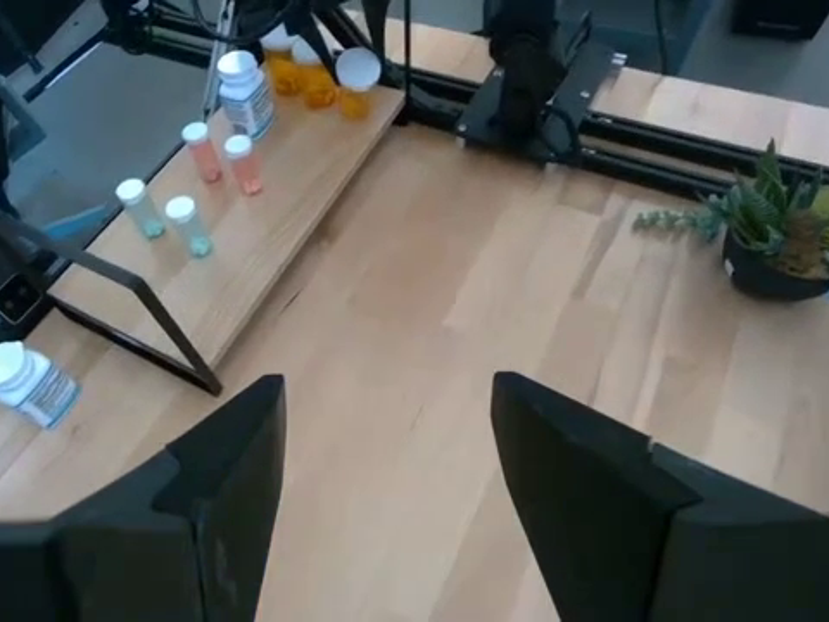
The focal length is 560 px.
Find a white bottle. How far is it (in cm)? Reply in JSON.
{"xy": [31, 387], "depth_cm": 47.4}
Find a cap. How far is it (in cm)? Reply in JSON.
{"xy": [182, 206], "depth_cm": 50.0}
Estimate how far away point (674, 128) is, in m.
0.623
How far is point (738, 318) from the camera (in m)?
0.492
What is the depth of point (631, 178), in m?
0.589
